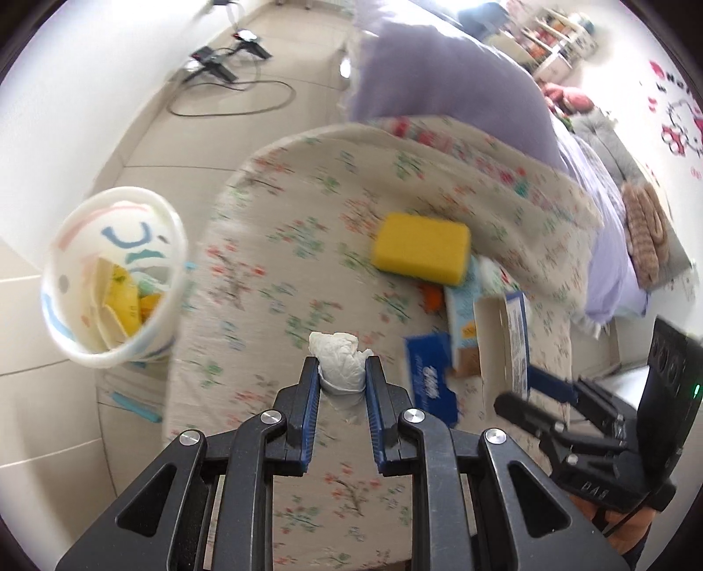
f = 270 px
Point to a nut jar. Not in this picture.
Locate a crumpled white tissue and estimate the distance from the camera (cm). (340,362), 11.4 cm
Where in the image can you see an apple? Not in the image.
